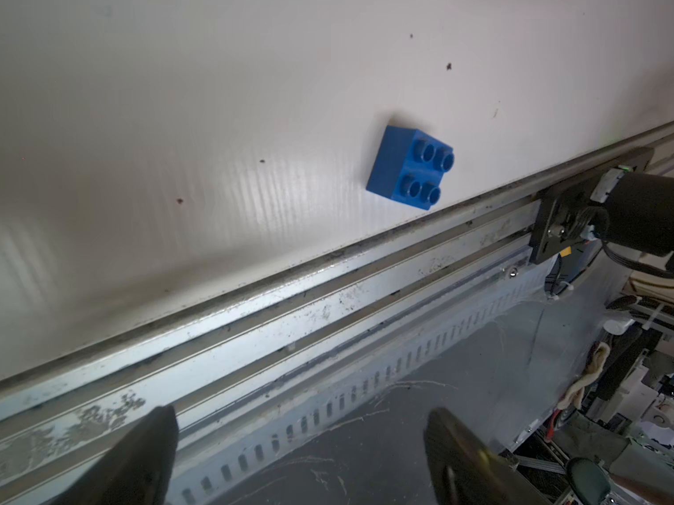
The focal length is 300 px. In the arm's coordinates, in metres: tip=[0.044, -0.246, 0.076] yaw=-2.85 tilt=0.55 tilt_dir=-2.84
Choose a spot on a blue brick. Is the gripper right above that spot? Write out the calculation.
Blue brick: at (413, 162)
Where the gripper would land: (232, 315)
Offset right in the picture ≈ 0.088 m
Offset up in the picture ≈ 0.061 m
Picture right, in the arm's axes = (cos(yaw), sin(yaw)) = (cos(-2.85), sin(-2.85)) = (-0.958, -0.287)
Picture up, in the arm's axes = (-sin(yaw), cos(yaw)) = (0.287, -0.958)
Move = offset right × picture right + offset up × picture up = 0.088 × (-0.958, -0.287) + 0.061 × (0.287, -0.958) = (-0.067, -0.084) m
Target = tip + move = (0.044, -0.246) + (-0.067, -0.084) = (-0.023, -0.330) m
Length of the move = √((-0.067)² + (-0.084)²) = 0.107 m
Lined up (within 0.02 m)? 0.107 ≥ 0.02, so no
